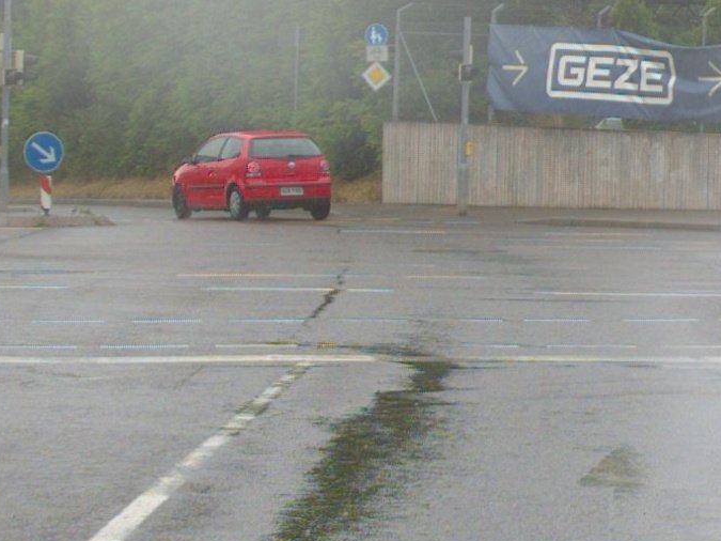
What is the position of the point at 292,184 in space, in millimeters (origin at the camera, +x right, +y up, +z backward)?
(-1092, 1367, -59098)

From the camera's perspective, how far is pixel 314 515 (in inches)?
536

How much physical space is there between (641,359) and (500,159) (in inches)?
1514

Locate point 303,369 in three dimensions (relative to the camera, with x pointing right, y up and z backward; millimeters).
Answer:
(-325, -568, -21255)

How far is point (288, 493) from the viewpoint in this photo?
14634mm

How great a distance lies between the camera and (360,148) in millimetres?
72748

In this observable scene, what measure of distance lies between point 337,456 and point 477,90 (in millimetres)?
52077

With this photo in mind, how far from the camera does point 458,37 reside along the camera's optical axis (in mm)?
66856

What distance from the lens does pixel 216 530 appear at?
43.0 ft

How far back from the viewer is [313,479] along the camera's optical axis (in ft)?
49.6

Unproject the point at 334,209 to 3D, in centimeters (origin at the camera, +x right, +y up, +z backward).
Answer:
(-42, 100, -5968)

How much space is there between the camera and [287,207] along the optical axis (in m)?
59.2

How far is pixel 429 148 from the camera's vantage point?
218 feet

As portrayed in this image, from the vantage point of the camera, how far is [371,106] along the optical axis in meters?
71.2
